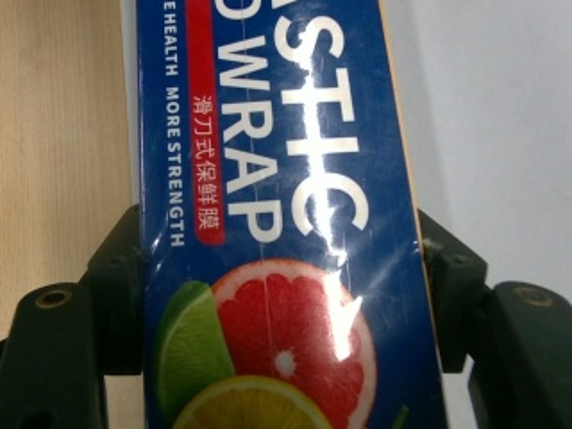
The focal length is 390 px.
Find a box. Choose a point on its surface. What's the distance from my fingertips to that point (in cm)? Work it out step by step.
Where the fingertips would meet: at (278, 236), depth ≈ 11.2 cm
Box: at (281, 224), depth ≈ 6.2 cm
Ahead = object depth - fingertip depth = 6.2 - 11.2 = -5.0 cm
Right of the fingertips ≈ -0.3 cm
Down from the fingertips ≈ -0.5 cm
Distance = sqrt(ahead^2 + right^2 + down^2) = sqrt((-5.0)^2 + (-0.3)^2 + (-0.5)^2) = 5.0 cm
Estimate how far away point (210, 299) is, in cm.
6.1
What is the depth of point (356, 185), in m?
0.063
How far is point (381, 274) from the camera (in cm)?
6.2
